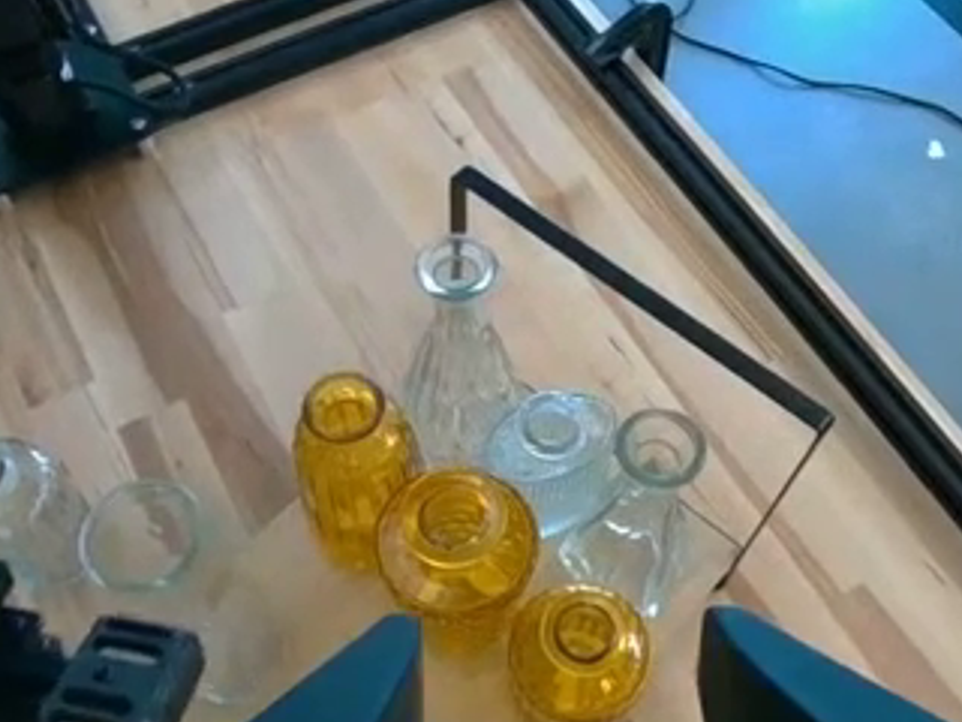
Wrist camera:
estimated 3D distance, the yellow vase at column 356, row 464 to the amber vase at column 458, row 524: 5.4 centimeters
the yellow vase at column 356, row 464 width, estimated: 5.1 centimeters
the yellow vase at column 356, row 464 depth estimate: 43.2 centimeters
